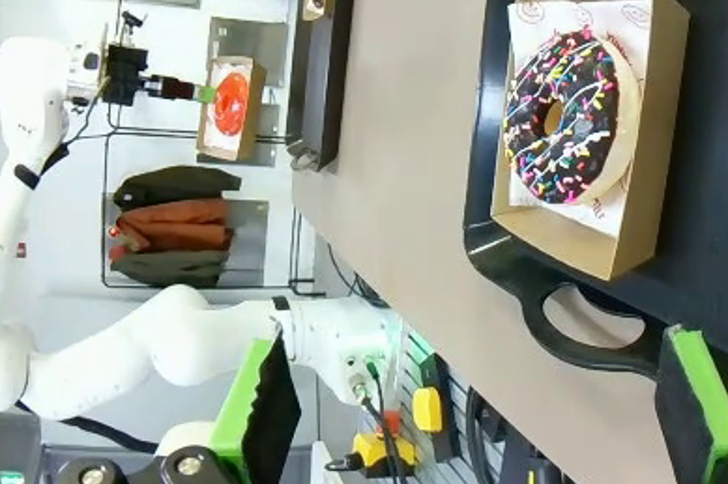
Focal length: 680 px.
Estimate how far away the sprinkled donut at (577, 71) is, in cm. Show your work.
Real size: about 9.0 cm
Edge pixels: (561, 202), (580, 31)
Apparent size = sqrt((580 - 561)^2 + (202 - 31)^2) = 172 px
Distance = focal length * real size / apparent size = 680 * 9.0 / 172 = 35.6 cm
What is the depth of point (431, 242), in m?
0.62
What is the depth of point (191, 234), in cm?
406.3
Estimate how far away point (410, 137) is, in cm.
68.1
